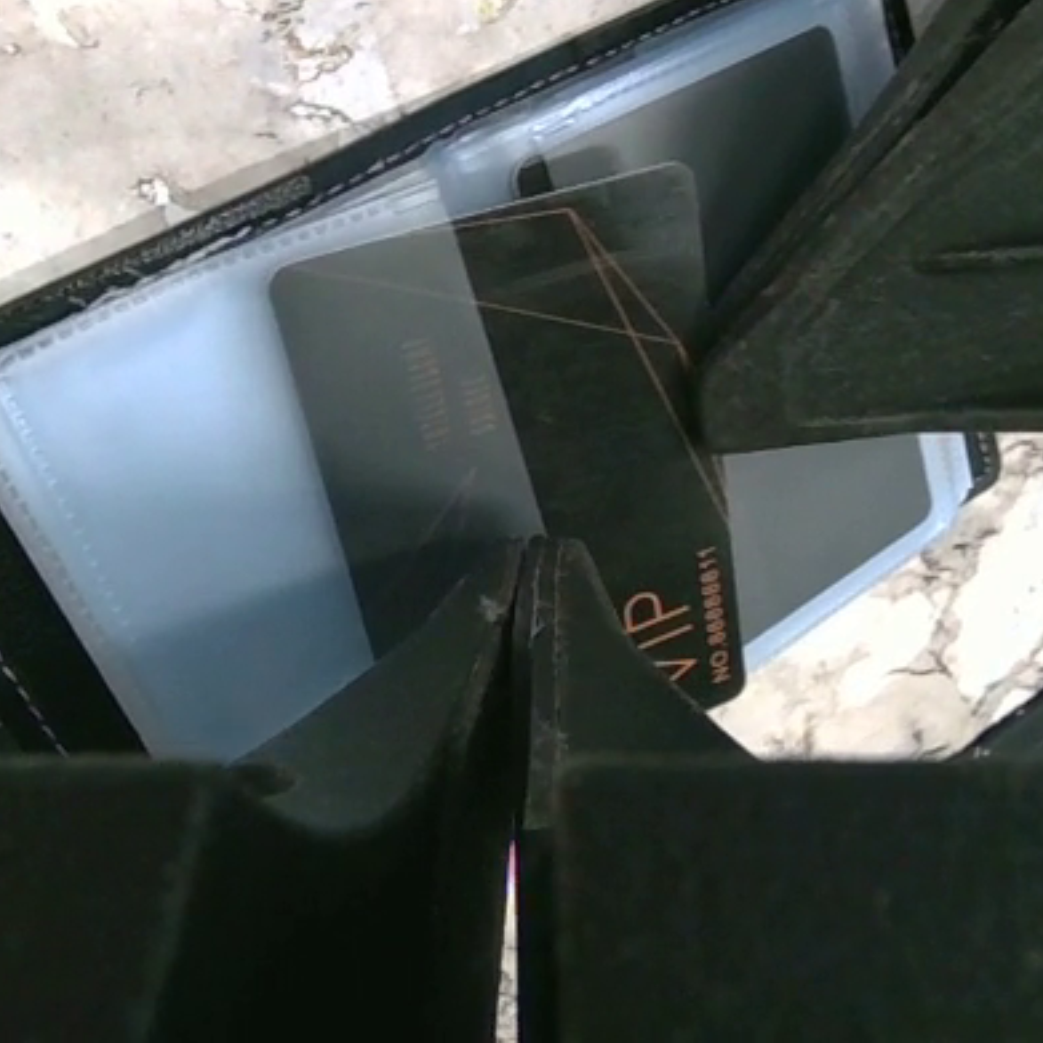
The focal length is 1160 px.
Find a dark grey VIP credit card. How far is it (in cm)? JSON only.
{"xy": [492, 334], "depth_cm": 14.4}
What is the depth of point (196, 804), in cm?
3.3
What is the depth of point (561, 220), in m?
0.145
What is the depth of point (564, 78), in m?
0.151
